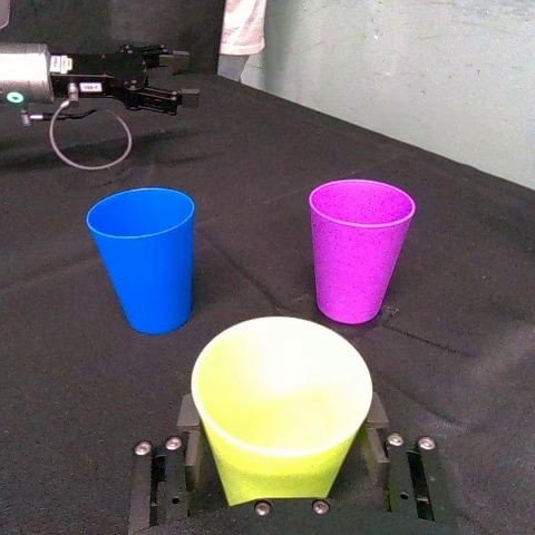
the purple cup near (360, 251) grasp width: 0.053m
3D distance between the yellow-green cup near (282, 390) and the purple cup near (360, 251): 0.106m
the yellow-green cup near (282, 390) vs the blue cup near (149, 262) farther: the blue cup
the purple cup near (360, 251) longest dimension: 0.097m
